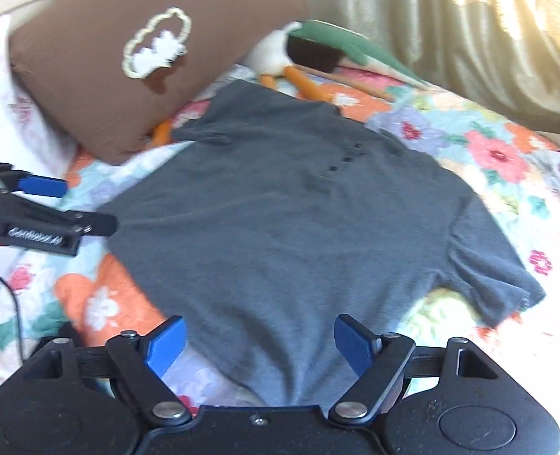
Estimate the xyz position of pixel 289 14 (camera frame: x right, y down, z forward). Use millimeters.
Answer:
(33, -524, 631)

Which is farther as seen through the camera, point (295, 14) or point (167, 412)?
point (295, 14)

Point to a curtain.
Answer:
(469,37)

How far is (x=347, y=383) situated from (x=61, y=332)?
12.70 inches

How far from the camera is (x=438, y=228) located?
1.187 feet

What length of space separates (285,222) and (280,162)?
11.6 cm

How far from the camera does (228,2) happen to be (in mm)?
488

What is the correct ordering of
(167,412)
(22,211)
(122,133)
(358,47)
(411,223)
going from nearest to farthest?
(167,412) → (22,211) → (411,223) → (122,133) → (358,47)

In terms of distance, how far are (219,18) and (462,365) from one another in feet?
2.084

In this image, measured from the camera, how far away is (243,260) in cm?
35.2

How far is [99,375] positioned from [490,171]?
597 mm

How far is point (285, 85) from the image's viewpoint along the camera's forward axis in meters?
0.608

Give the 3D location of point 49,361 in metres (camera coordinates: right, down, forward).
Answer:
(-0.066, 0.038, 0.064)

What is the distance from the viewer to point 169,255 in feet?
1.170

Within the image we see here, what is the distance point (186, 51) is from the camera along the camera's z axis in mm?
477

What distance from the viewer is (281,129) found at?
0.503 meters

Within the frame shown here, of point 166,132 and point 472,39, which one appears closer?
point 166,132

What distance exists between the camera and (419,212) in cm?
38.1
